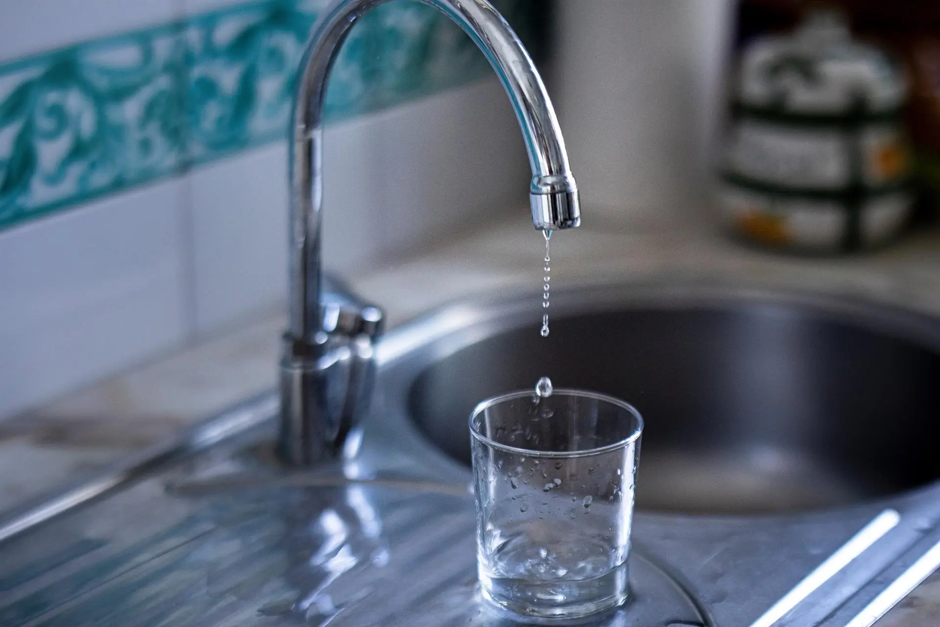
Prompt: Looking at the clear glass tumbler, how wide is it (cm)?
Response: Somewhere near 6.7 cm.

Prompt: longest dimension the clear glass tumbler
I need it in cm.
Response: Estimated 10.0 cm.

